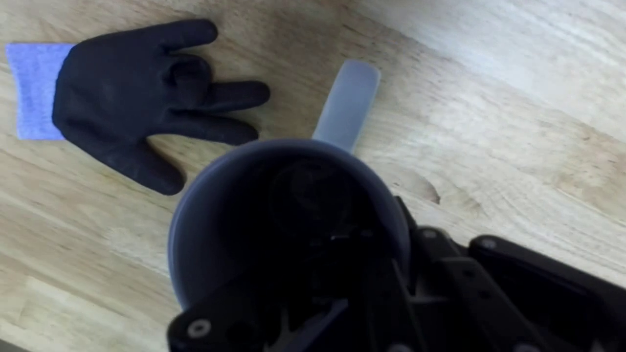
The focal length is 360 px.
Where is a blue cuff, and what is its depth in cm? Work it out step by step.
Location: (35, 59)
Endpoints: (38, 138), (39, 43)
Apparent size = √((39 − 38)² + (138 − 43)²) = 95 px
Real size ≈ 7.1 cm
Depth = focal length × real size / apparent size = 360 × 7.1 / 95 = 26.9 cm
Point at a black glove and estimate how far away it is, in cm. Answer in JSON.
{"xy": [138, 92], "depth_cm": 25.7}
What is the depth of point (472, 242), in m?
0.123
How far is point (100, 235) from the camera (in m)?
0.298
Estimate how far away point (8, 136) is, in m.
0.285
